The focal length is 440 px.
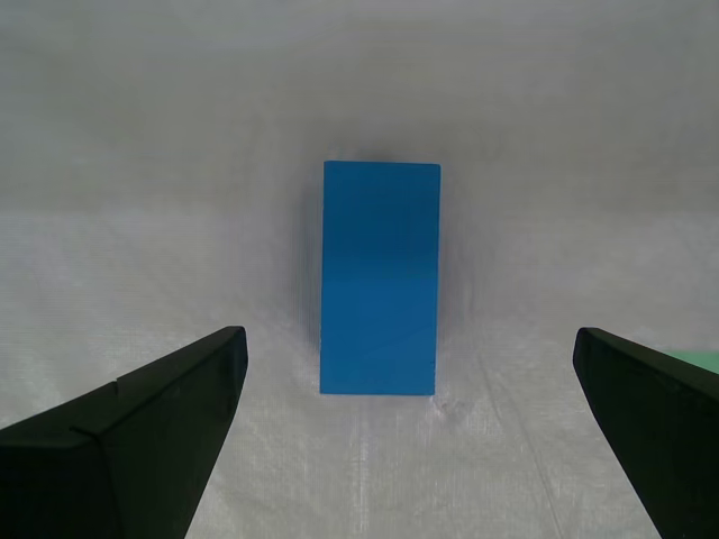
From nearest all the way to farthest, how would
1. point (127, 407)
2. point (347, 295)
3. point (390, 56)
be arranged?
point (127, 407)
point (347, 295)
point (390, 56)

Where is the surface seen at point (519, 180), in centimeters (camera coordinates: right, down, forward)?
(6.3, -3.9, 18.3)

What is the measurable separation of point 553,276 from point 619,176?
0.164 ft

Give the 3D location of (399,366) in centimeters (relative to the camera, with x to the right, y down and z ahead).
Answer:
(1.0, 3.1, 14.7)

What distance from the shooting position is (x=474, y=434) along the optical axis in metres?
0.184

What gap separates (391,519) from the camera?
18.5 cm

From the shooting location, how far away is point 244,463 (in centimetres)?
18.5

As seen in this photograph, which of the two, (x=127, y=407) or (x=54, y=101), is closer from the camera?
(x=127, y=407)

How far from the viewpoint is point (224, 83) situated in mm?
183

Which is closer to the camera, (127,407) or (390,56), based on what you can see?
(127,407)

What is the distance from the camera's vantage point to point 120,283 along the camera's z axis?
0.184 m

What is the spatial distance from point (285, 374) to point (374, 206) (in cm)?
8.3

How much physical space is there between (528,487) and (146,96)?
0.753 ft

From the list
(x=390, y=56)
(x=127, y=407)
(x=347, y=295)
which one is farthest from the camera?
(x=390, y=56)

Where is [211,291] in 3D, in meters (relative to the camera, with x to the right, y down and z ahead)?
(-0.066, 0.007, 0.184)

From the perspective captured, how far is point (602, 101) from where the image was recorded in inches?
7.18

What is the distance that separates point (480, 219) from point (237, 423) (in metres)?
0.133

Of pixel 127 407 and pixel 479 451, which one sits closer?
pixel 127 407

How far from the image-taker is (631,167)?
183mm

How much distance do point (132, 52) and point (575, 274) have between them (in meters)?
0.207

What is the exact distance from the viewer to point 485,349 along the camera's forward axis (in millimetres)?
184

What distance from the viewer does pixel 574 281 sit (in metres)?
0.183

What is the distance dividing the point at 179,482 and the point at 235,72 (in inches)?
6.39
